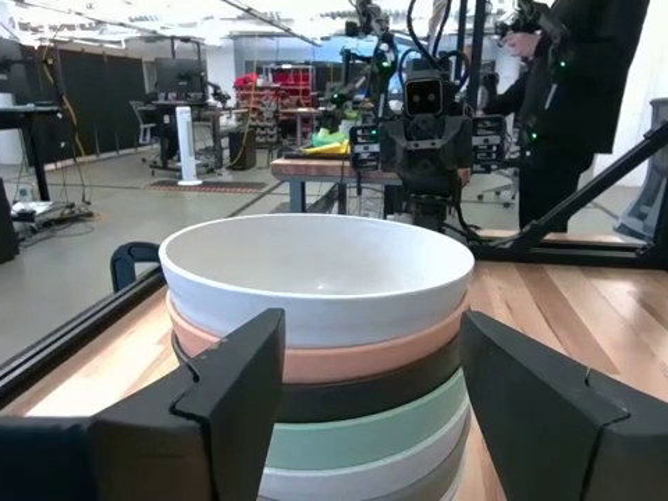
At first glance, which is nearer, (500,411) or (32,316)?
(500,411)

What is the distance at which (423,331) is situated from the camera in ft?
0.617

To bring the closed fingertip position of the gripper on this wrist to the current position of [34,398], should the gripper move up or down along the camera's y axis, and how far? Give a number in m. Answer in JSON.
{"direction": "down", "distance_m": 0.107}

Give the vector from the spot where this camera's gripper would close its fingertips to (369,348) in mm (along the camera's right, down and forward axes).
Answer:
(3, 19, 71)

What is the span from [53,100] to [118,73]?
65.04 inches

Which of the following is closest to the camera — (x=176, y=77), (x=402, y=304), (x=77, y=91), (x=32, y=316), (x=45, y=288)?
(x=402, y=304)

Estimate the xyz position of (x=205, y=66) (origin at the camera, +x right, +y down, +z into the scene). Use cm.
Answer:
(-154.8, -221.9, 544.7)

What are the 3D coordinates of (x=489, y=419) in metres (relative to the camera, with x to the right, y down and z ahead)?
(0.031, 0.034, 0.088)

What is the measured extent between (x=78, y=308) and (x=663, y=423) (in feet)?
9.304

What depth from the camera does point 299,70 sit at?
528.8 centimetres

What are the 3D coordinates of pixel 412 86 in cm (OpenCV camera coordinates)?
(9.3, -19.3, 53.1)

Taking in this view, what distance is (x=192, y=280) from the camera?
18.3 cm

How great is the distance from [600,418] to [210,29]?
19.891ft

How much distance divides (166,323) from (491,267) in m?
0.469

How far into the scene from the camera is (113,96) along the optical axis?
546.7cm

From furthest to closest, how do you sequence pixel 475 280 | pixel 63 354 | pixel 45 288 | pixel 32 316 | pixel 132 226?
pixel 132 226, pixel 45 288, pixel 32 316, pixel 475 280, pixel 63 354

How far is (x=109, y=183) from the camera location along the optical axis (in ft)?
17.600

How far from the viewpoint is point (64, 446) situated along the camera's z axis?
0.114ft

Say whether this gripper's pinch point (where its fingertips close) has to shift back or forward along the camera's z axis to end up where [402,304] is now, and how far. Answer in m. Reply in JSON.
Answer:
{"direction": "forward", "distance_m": 0.066}

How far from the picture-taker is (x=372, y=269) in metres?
0.291

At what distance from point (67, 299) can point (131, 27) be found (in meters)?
3.947

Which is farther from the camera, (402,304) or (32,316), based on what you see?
(32,316)

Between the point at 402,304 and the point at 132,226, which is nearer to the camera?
the point at 402,304

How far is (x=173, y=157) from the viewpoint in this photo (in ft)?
19.887

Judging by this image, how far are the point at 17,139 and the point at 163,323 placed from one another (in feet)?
15.479

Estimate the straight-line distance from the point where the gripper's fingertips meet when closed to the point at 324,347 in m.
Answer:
0.074

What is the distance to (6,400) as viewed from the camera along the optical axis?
37.8 centimetres
